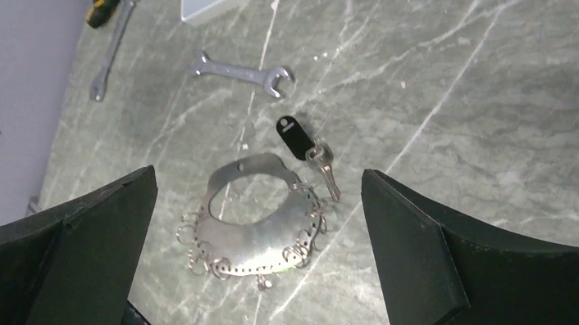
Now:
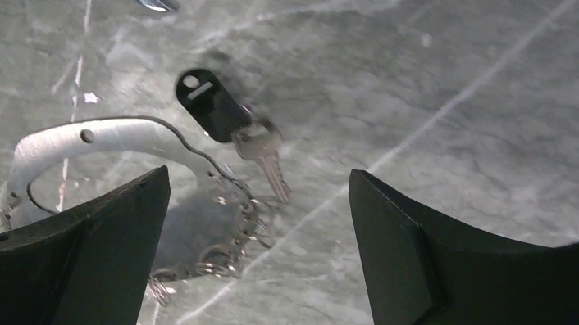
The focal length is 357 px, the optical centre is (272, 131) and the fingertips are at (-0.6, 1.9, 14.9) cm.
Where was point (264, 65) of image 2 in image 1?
[322, 115]
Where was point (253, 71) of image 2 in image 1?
[317, 119]
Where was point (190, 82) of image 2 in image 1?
[283, 122]
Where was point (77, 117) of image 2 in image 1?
[238, 158]
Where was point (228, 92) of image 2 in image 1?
[304, 130]
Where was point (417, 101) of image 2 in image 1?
[407, 120]
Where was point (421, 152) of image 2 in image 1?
[417, 153]
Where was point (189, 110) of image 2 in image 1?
[287, 143]
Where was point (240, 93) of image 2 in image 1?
[311, 131]
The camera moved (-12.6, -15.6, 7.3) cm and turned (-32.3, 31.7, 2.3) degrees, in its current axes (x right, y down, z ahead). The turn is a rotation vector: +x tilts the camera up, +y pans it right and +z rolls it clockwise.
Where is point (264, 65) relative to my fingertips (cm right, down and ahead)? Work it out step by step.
Same point in image 1: (322, 115)
Lens distortion: small
With the camera's turn undone = (322, 115) rotated by (32.3, -31.7, -2.3) degrees = (89, -136)
Shift in y = -136 − 65 = -201 px
Pixels from centre = -136 − 131 = -267 px
Depth = (focal length × move down − pixels from centre × move ahead) ÷ shift = (357 × (-15.6) − (-267) × 7.3) ÷ (-201) = (-5569.2 − (-1949.1)) ÷ (-201) = -3620.1 ÷ (-201) = 18.0 cm
Right of the camera = (x − centre x) × depth ÷ focal length = (264 − 272) × 18.0 ÷ 357 = -0.4 cm
Down from the camera = (y − centre y) × depth ÷ focal length = (65 − 131) × 18.0 ÷ 357 = -3.3 cm
Offset = (right, down, depth) − fingertips = (-0.4, -3.3, 18.0) − (-0.6, 1.9, 14.9) = (0.2, -5.2, 3.1) cm
Between the fingers? no
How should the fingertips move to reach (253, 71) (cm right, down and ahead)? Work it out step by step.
Same point in image 1: (317, 119)
Lens distortion: small
With the camera's turn undone = (317, 119) rotated by (32.3, -31.7, -2.3) degrees = (83, -131)
Shift in y = -131 − 71 = -202 px
Pixels from centre = -131 − 131 = -262 px
Depth = (focal length × move down − pixels from centre × move ahead) ÷ shift = (357 × (-15.6) − (-262) × 7.3) ÷ (-202) = (-5569.2 − (-1912.6)) ÷ (-202) = -3656.6 ÷ (-202) = 18.1 cm
Right of the camera = (x − centre x) × depth ÷ focal length = (253 − 272) × 18.1 ÷ 357 = -1.0 cm
Down from the camera = (y − centre y) × depth ÷ focal length = (71 − 131) × 18.1 ÷ 357 = -3.0 cm
Offset = (right, down, depth) − fingertips = (-1.0, -3.0, 18.1) − (-0.6, 1.9, 14.9) = (-0.4, -4.9, 3.2) cm
Between the fingers? no
